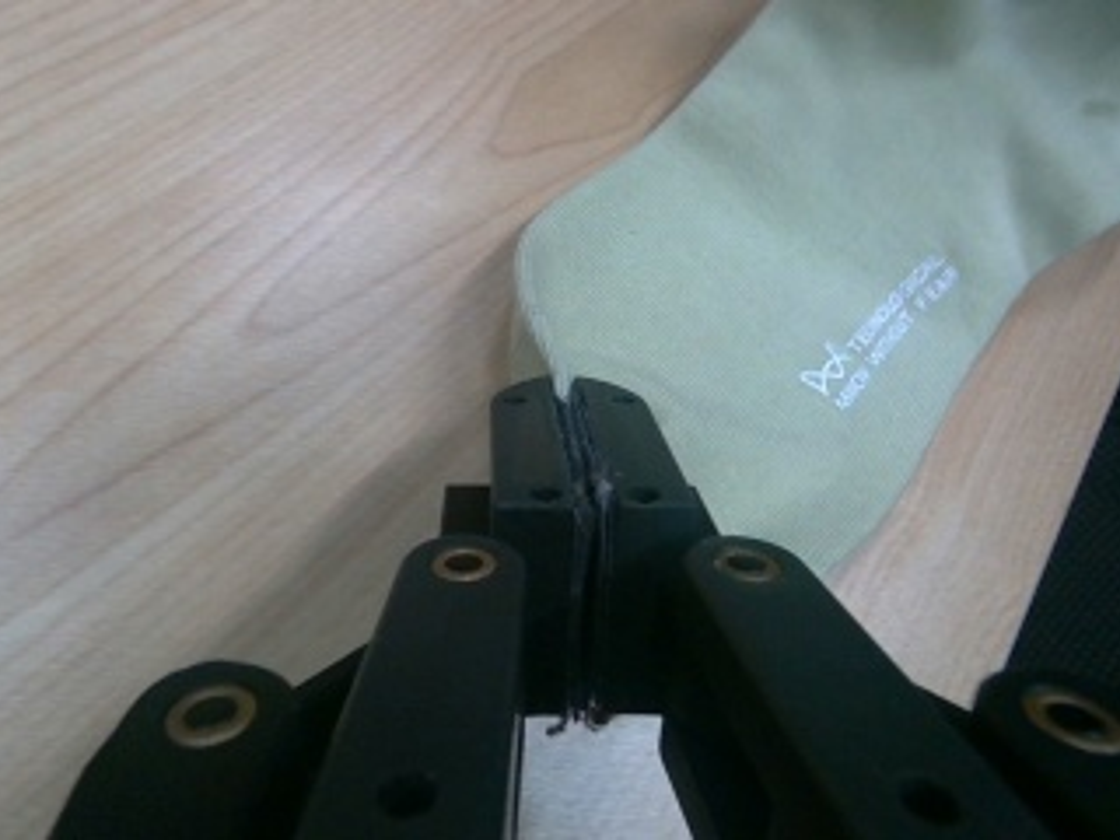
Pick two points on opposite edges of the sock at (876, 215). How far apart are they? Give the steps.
Real span ≈ 7.9 cm
Edge pixels: (711, 78), (999, 318)
Apparent span = √((999 − 711)² + (318 − 78)²) = 375 px
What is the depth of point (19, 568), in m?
0.096
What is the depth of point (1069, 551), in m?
0.169
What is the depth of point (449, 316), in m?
0.127
